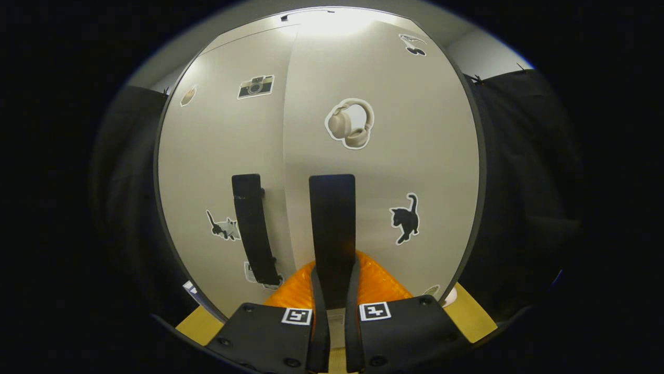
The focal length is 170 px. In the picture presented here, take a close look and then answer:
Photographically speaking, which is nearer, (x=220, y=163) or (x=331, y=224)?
(x=331, y=224)

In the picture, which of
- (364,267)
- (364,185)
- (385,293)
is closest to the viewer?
(385,293)

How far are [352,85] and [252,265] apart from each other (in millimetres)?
255

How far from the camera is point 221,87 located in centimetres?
15.3

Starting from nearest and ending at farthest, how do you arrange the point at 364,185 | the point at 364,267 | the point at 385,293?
the point at 385,293
the point at 364,267
the point at 364,185

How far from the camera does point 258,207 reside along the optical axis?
146 mm

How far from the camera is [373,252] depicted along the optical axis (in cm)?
17.5

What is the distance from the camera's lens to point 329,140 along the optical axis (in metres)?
0.154

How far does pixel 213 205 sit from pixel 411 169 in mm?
243

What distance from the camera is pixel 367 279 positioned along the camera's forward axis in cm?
9.8

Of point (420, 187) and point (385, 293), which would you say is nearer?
point (385, 293)

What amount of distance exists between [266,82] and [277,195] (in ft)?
0.521

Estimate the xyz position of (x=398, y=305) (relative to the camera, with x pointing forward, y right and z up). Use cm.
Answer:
(5.9, 3.3, -6.7)

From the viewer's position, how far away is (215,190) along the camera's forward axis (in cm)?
17.4

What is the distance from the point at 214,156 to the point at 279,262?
0.568 feet

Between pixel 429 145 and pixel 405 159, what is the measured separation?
38 mm

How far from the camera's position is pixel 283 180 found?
0.568 feet

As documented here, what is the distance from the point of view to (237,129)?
0.165 metres

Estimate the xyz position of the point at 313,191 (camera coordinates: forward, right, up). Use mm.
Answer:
(118, -13, -3)

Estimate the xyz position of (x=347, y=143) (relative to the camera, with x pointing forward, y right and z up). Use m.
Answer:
(0.155, 0.015, 0.048)

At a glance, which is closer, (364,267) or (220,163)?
(364,267)

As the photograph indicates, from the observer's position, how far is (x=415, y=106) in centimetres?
15.2
